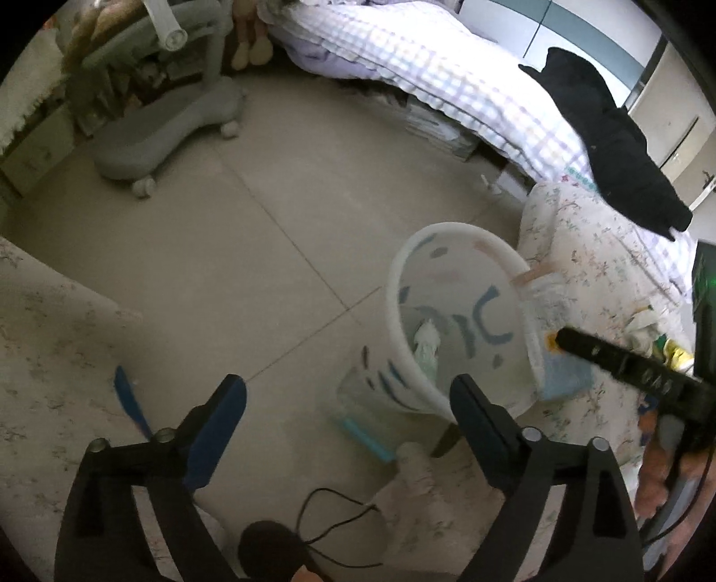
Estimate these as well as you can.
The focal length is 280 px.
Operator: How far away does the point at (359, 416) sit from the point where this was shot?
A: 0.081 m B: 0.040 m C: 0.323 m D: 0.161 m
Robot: C: 0.323 m
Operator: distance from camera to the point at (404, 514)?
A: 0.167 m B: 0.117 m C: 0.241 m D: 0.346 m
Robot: C: 0.241 m
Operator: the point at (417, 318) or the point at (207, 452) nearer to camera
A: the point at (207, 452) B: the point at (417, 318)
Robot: A: the point at (207, 452)
